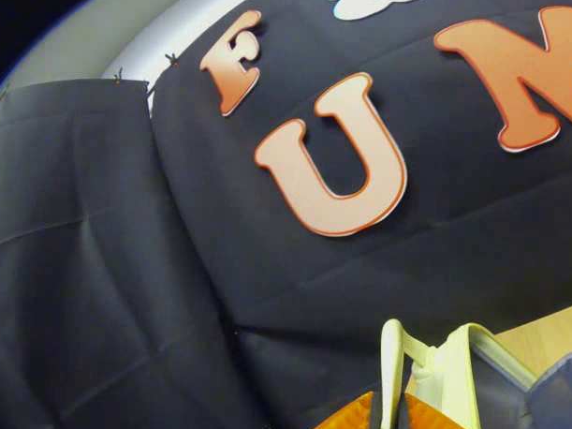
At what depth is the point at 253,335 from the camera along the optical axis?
30.62 inches

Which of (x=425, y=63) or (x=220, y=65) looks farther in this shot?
(x=220, y=65)

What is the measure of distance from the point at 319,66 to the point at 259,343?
0.809m

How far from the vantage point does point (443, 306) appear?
21.79 inches

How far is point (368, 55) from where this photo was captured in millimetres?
553

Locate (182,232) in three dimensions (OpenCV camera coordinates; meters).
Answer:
(-0.305, 0.046, 0.835)

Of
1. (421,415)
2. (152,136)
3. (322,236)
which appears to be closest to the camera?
(421,415)

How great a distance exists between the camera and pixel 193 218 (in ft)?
2.753

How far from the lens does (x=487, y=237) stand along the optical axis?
0.482 metres

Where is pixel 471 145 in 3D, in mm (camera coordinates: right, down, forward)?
(328, -163, 471)

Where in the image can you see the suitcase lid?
(393, 362)

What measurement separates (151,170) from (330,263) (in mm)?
643

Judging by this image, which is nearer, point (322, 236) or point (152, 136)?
point (322, 236)

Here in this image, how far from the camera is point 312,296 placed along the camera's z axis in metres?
0.701

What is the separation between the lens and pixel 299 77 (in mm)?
657

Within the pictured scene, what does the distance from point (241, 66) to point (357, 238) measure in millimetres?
628

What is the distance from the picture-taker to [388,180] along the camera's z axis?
562 mm

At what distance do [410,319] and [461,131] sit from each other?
1.577ft
